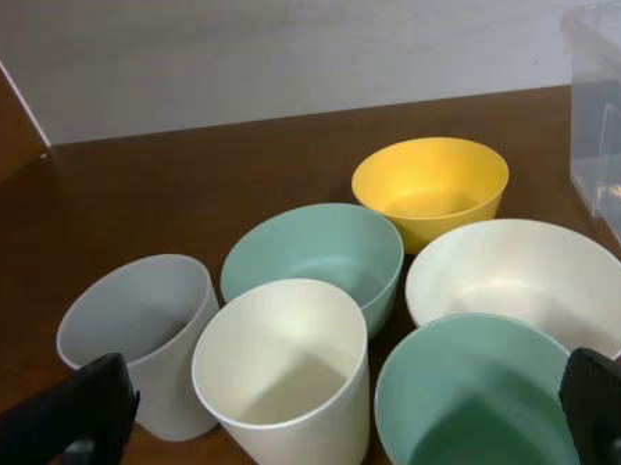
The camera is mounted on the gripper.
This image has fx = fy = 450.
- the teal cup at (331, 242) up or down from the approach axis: down
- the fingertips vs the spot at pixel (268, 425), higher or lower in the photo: higher
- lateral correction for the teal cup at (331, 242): left
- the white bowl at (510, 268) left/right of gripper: right
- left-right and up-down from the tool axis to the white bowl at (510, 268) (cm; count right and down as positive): 10.4, 8.9
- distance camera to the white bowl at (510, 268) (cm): 29.6
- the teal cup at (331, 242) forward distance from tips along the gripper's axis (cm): 23.0
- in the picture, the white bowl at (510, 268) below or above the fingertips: above
